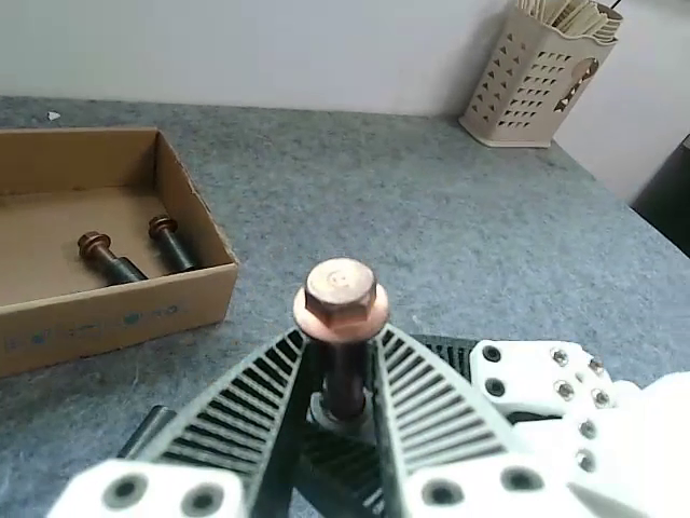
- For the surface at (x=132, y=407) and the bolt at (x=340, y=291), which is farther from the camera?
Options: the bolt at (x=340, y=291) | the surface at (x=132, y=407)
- the surface at (x=132, y=407)
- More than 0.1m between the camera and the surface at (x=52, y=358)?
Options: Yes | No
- Yes
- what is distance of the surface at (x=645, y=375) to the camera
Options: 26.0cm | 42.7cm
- 42.7cm
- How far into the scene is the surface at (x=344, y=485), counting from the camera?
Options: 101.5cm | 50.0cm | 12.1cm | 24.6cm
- 12.1cm
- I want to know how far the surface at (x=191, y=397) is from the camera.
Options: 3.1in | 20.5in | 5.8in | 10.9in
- 10.9in
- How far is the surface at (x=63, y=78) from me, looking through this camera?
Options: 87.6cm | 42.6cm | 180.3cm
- 42.6cm
